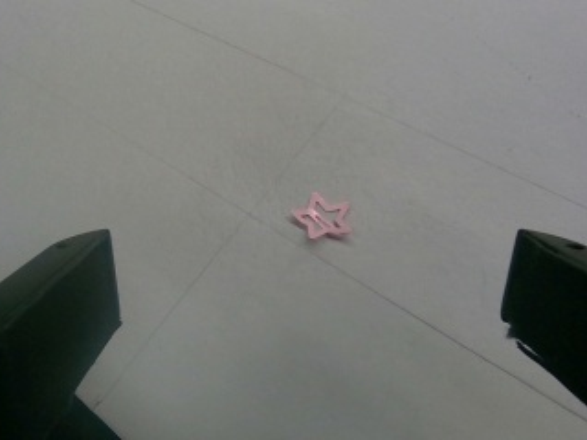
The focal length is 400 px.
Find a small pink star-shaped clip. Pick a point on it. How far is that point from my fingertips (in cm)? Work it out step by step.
Where the fingertips would meet: at (304, 242), depth ≈ 11.2 cm
Small pink star-shaped clip: at (320, 226), depth ≈ 19.6 cm
Ahead = object depth - fingertip depth = 19.6 - 11.2 = 8.4 cm
Right of the fingertips ≈ 1.4 cm
Down from the fingertips ≈ -0.3 cm
Distance = √(ahead² + right² + down²) = √(8.4² + 1.4² + (-0.3)²) = 8.5 cm
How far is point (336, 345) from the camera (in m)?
0.171
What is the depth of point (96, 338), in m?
0.081
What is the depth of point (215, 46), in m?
0.256
